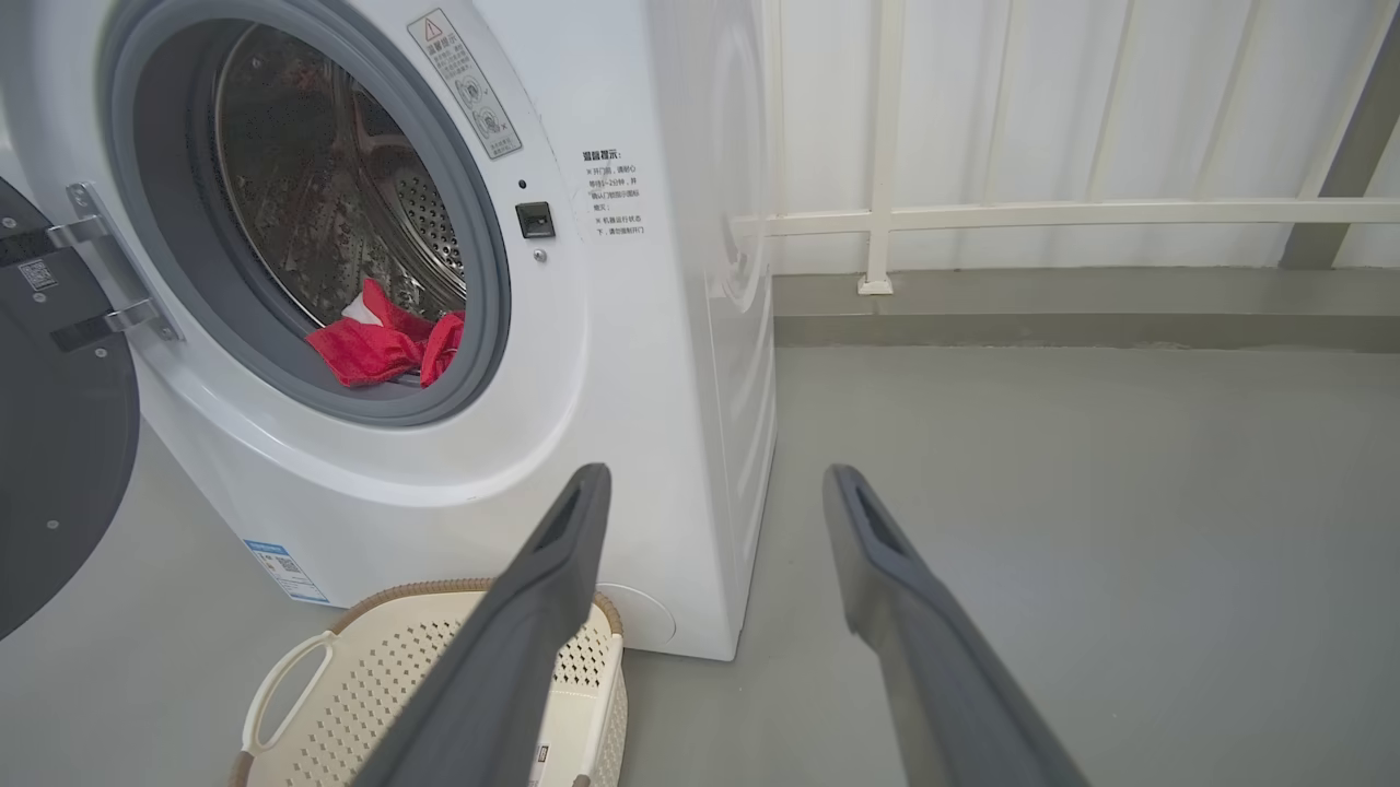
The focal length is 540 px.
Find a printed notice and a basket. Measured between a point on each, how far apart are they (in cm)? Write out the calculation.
Printed notice: pixel (615, 181), depth ≈ 27.7 cm
Basket: pixel (396, 630), depth ≈ 49.0 cm
Difference in the image plane ≈ 40.5 cm
Depth difference = 49.0 - 27.7 = 21.3 cm
Total distance = √(difference in the image plane² + depth difference²) = √(40.5² + 21.3²) = 45.8 cm
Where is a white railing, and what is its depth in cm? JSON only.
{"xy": [1013, 214], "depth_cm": 87.8}
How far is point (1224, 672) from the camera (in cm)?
44.3
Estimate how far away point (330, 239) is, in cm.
57.1
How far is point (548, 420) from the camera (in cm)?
39.9
